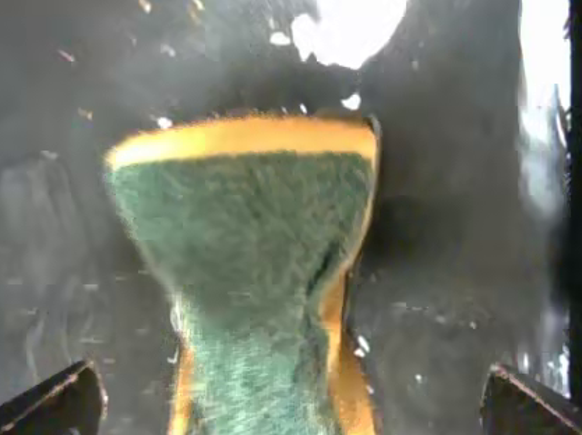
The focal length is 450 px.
Q: What two moves in the plane normal to the approach direction would put the TCP in line with the sponge at x=243, y=193?
A: The horizontal and vertical correction to target the sponge at x=243, y=193 is 9 mm left and 40 mm up.
Q: The sponge at x=243, y=193 — how far ahead of the fingertips along the approach axis?
A: Only counting the approach direction, the sponge at x=243, y=193 is forward of the fingertip plane by 8 mm.
